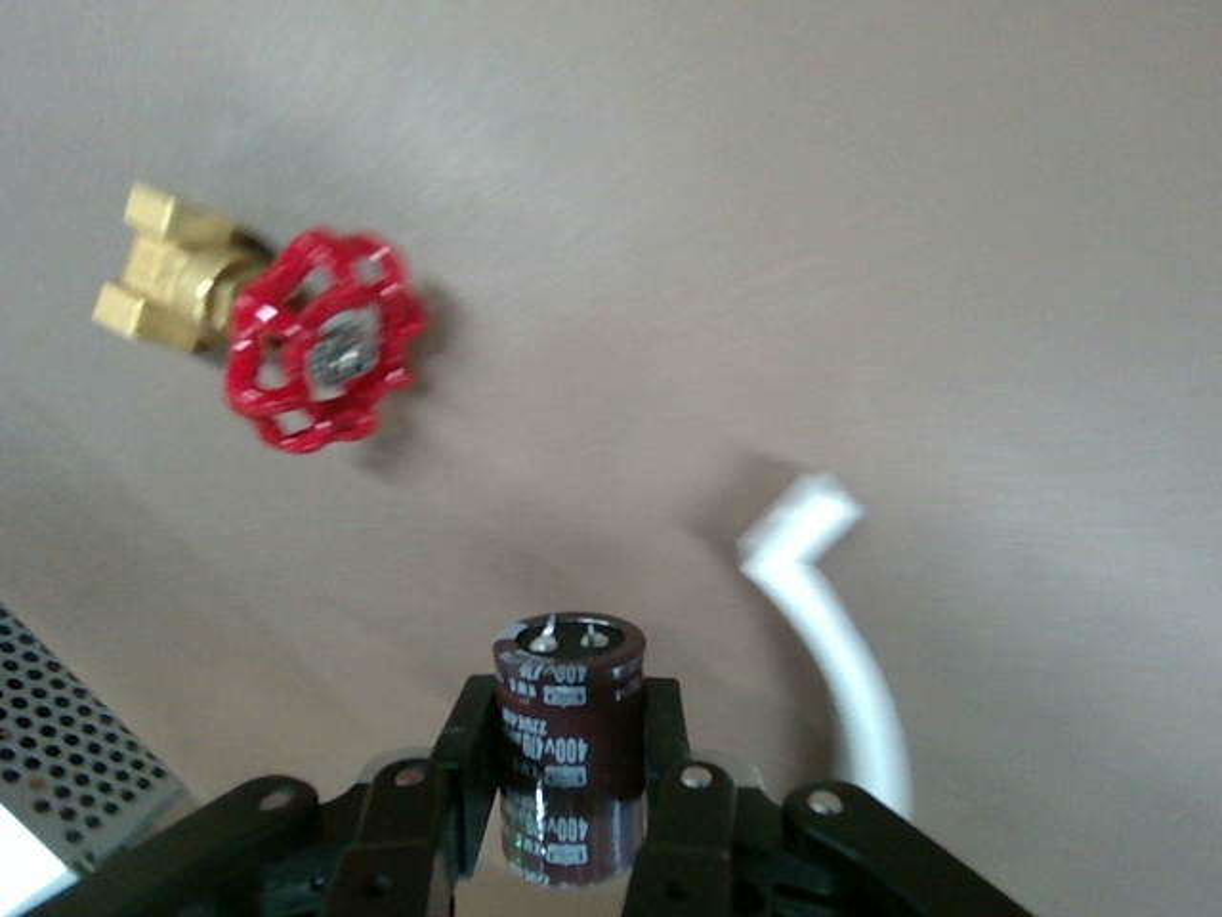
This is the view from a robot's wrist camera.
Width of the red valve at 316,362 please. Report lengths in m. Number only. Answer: 0.047
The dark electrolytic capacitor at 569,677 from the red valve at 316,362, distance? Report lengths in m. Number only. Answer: 0.083
